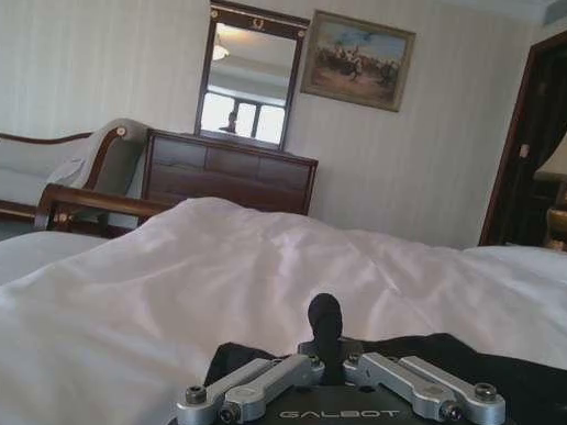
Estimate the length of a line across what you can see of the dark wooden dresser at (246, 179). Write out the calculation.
Actual size ≈ 114.8 cm
Edge pixels: (145, 164), (312, 189)
Size in pixels = √((312 − 145)² + (189 − 164)²) = 169 px
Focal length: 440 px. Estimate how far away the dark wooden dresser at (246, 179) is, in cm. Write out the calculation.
Depth = focal length × actual size ÷ size in pixels = 440 × 114.8 ÷ 169 = 298.9 cm
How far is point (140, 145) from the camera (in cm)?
289.3
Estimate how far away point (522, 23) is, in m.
3.456
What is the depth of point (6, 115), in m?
3.210
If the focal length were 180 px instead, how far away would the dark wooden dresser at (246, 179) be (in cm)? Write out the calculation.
Depth = focal length × actual size ÷ size in pixels = 180 × 114.8 ÷ 169 = 122.3 cm
